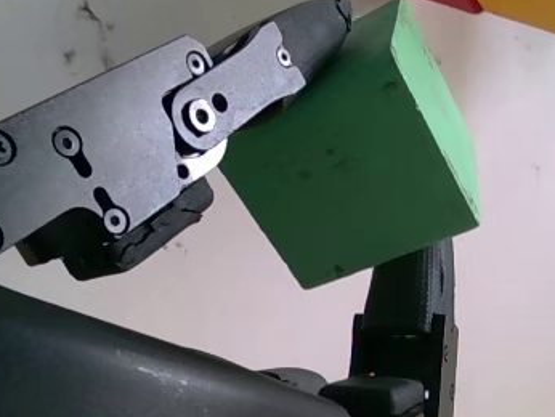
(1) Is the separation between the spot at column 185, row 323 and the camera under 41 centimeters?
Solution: yes
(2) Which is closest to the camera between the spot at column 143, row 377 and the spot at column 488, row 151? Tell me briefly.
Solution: Going with the spot at column 143, row 377.
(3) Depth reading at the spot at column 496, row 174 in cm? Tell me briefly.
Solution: Somewhere near 35.7 centimeters.
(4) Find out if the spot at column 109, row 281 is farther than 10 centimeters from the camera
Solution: yes
